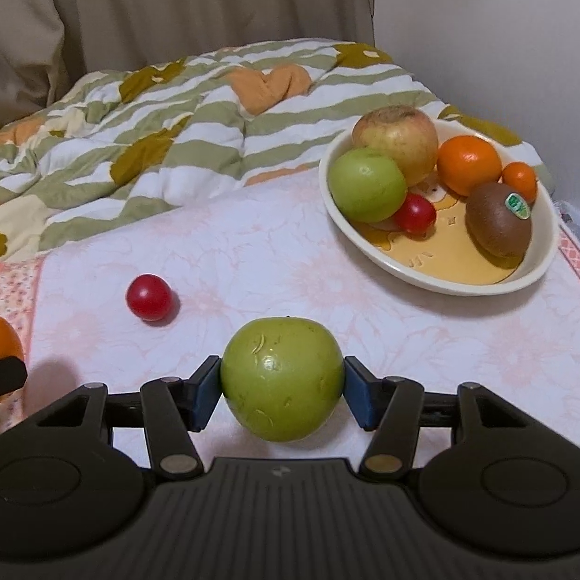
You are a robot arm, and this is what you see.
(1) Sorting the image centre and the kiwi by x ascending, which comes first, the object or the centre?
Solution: the centre
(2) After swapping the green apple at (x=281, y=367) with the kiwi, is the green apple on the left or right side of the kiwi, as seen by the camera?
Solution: right
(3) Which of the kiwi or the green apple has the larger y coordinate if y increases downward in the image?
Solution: the green apple
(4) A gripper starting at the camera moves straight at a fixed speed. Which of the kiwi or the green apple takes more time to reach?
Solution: the kiwi
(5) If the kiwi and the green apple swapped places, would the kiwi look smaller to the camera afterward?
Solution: no
